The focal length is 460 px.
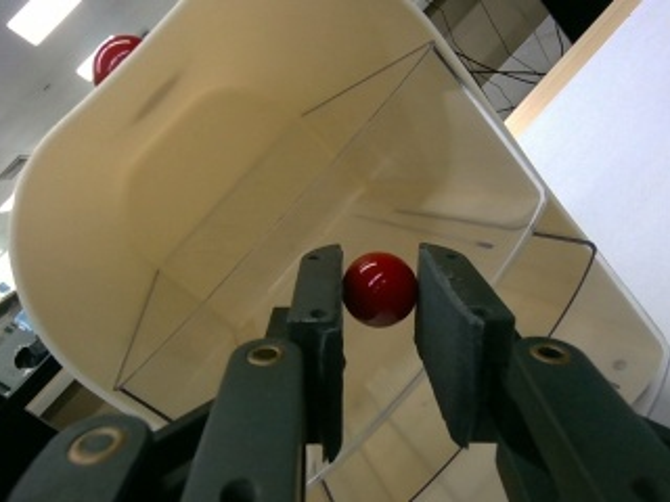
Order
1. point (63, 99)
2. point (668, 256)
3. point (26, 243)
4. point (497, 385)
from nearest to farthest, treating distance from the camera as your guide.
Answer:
point (497, 385) → point (26, 243) → point (668, 256) → point (63, 99)

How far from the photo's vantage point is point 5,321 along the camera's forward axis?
9.623 ft

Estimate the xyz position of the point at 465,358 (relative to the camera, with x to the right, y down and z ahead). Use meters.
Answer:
(0.022, 0.018, 0.074)

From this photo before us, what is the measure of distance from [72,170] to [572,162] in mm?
333

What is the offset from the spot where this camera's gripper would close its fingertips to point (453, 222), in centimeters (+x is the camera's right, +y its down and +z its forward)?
(3.8, -1.9, 7.6)

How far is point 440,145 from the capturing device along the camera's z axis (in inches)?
6.52

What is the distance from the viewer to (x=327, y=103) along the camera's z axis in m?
0.21

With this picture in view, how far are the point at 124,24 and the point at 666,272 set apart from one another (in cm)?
376.2

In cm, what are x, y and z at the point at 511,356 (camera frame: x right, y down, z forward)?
(2.7, 1.6, 7.0)

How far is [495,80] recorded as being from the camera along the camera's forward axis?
1687 mm

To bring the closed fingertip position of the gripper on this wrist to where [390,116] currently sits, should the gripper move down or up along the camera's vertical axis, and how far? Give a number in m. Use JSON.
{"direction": "up", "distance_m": 0.060}

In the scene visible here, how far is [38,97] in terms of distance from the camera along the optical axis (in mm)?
3087

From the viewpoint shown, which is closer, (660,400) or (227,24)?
(227,24)

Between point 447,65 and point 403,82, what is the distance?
0.089 ft

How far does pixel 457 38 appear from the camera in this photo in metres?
1.60

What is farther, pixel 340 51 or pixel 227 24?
pixel 340 51

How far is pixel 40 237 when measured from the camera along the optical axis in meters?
0.11

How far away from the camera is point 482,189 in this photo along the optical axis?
165 millimetres

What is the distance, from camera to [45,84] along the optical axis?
3.06 metres

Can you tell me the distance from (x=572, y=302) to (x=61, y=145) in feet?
0.50

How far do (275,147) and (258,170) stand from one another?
0.052 ft

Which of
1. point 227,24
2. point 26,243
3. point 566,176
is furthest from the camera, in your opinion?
point 566,176

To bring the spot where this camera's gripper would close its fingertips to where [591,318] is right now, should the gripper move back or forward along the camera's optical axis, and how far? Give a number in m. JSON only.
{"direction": "forward", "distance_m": 0.038}

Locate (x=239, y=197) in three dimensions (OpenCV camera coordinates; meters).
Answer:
(-0.053, -0.030, 0.256)

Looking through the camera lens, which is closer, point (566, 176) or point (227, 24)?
point (227, 24)

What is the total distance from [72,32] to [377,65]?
3.56 meters

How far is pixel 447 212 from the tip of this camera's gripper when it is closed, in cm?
9.1
